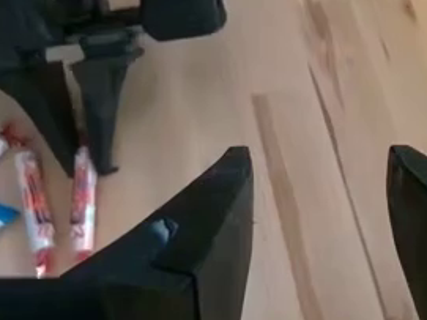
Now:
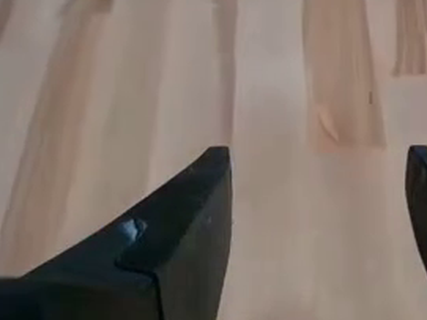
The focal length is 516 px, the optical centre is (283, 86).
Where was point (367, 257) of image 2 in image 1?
[154, 87]
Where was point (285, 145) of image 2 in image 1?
hidden
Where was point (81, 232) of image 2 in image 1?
out of view
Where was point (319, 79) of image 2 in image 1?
out of view
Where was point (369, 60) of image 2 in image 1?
out of view
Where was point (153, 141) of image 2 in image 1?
out of view
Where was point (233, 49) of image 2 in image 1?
out of view
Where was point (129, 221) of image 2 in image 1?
on the gripper
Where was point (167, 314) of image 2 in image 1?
on the gripper
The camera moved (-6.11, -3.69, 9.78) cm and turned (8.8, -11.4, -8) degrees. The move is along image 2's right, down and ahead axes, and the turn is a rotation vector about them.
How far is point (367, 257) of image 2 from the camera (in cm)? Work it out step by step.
In image 1: (154, 87)
Lens distortion: small
With the camera's turn undone = (154, 87) rotated by (-8.8, 11.4, 8) degrees = (254, 155)
Parallax in x = 254 - 367 = -113 px
Pixels from centre = 254 - 283 = -29 px
Depth = (focal length × move right - pixels from centre × move ahead) / parallax = (516 × (-6.11) - (-29) × 9.78) / (-113) = (-3152.76 - (-283.62)) / (-113) = -2869.14 / (-113) = 25.4 cm
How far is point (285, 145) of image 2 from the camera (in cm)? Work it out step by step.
In image 1: hidden, so can't triangulate
Depth by eye ≈ 28.9 cm
